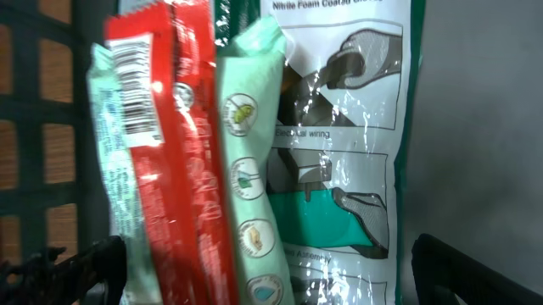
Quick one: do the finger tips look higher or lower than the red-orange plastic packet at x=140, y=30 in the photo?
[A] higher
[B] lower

B

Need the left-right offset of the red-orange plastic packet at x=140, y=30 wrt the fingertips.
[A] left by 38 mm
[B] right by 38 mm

A

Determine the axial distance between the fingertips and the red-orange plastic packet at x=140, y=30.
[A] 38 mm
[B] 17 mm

B

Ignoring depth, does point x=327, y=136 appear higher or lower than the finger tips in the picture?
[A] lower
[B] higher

B

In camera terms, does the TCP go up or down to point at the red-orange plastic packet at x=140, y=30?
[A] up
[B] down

A

